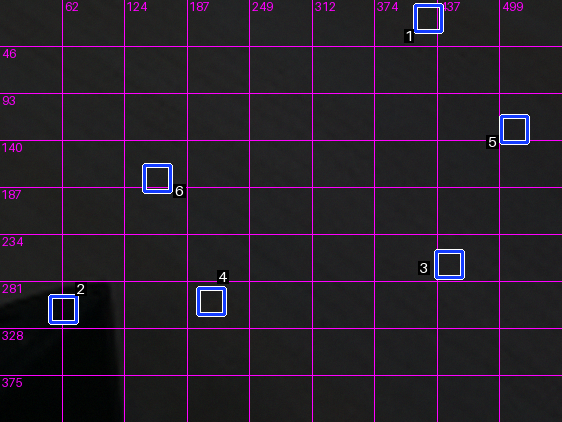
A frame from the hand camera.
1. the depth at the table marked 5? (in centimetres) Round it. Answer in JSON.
{"result_cm": 12}
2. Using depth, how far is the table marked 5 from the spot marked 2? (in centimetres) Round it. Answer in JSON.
{"result_cm": 6}
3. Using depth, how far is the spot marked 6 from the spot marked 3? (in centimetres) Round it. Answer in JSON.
{"result_cm": 4}
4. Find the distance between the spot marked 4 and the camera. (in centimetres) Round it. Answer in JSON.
{"result_cm": 11}
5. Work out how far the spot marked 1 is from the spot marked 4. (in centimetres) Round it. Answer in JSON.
{"result_cm": 5}
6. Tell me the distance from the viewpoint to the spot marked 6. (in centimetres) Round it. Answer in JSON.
{"result_cm": 12}
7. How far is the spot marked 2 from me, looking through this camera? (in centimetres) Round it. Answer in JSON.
{"result_cm": 8}
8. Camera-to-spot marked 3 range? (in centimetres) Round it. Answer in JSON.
{"result_cm": 11}
